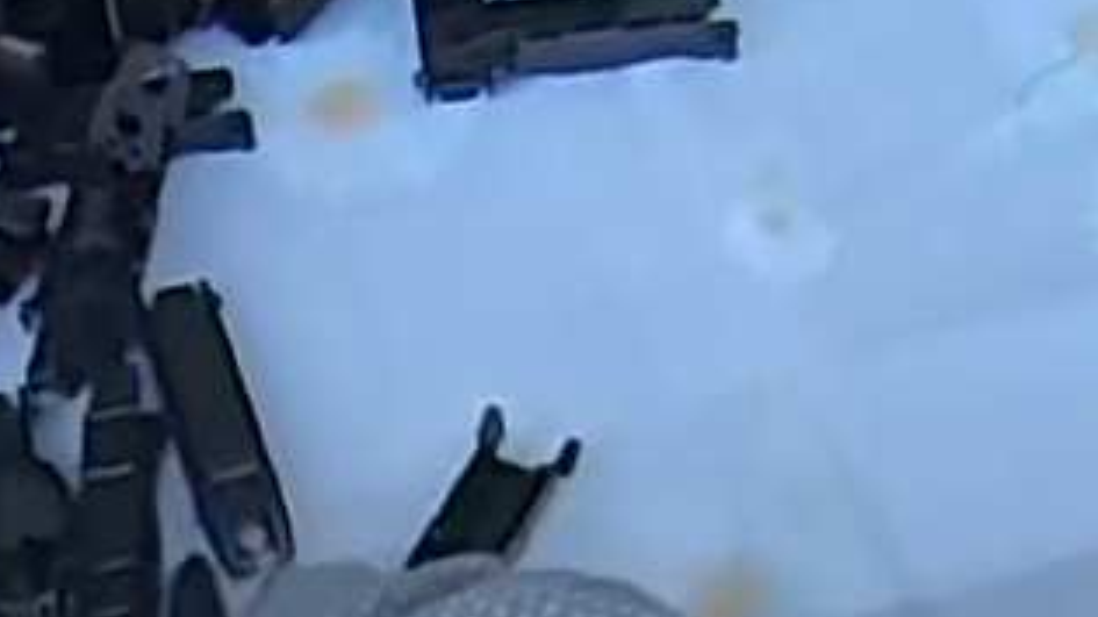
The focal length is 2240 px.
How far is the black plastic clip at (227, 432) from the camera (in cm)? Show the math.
Edge pixels: (167, 287), (263, 574)
Actual size ≈ 5.5 cm
Apparent size = √((263 − 167)² + (574 − 287)²) = 303 px
Distance from the camera = focal length × actual size ÷ apparent size = 2240 × 5.5 ÷ 303 = 40.7 cm
